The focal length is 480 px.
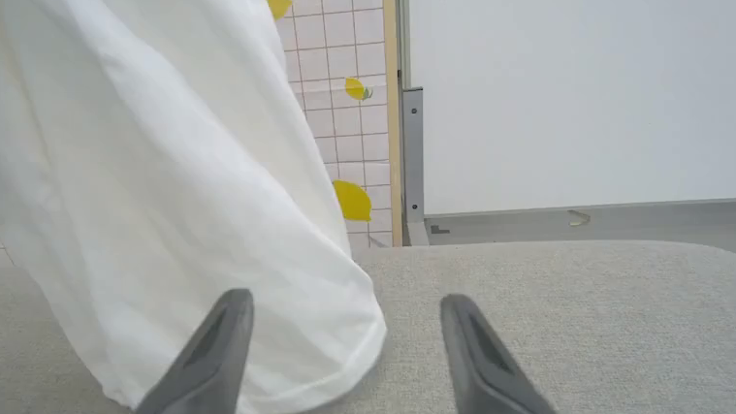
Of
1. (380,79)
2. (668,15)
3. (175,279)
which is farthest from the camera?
(668,15)

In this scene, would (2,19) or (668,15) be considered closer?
(2,19)

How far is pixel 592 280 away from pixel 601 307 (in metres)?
0.042

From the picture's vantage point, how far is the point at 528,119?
3.536ft

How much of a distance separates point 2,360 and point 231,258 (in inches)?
9.53

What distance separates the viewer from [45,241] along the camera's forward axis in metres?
0.209

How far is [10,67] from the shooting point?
0.179m

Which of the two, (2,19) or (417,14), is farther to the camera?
(417,14)

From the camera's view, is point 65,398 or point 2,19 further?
point 65,398

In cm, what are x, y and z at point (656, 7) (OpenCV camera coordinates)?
(54.9, -37.9, 98.5)

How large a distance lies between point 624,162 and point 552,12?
0.370 m

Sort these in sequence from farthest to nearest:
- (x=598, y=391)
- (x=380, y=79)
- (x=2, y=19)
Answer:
1. (x=380, y=79)
2. (x=598, y=391)
3. (x=2, y=19)

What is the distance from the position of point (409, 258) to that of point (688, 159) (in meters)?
0.964

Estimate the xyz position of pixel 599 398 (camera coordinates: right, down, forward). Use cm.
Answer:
(13.0, 10.7, 26.5)

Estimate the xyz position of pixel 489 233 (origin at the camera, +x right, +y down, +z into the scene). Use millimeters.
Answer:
(300, 68, 1207)

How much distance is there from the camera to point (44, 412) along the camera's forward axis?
0.262 meters

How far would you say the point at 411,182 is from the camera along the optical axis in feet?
3.673

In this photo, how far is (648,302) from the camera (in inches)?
13.99

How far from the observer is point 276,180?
23.3cm

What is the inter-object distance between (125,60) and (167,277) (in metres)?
0.098

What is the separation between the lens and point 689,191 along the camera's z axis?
1.140m

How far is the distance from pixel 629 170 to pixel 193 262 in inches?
44.48

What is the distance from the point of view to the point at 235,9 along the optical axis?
20.3cm
